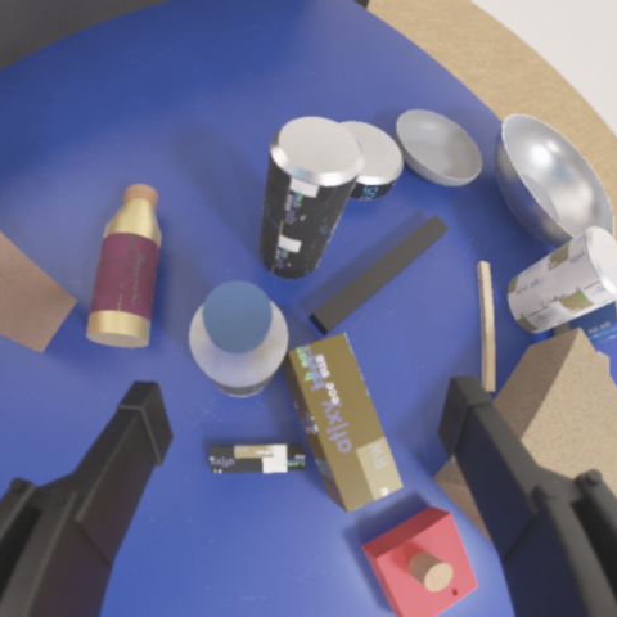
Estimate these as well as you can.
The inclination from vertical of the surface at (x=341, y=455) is 90°.
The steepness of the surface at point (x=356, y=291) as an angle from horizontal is 0°.
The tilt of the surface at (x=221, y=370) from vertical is 28°.
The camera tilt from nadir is 21°.
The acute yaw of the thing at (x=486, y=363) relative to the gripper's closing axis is 82°.
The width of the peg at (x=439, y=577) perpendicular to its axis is 1 in.
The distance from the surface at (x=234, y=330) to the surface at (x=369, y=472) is 5 in.
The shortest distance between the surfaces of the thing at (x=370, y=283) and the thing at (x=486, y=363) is 2 in.
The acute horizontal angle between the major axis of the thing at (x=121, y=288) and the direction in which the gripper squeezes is 89°.
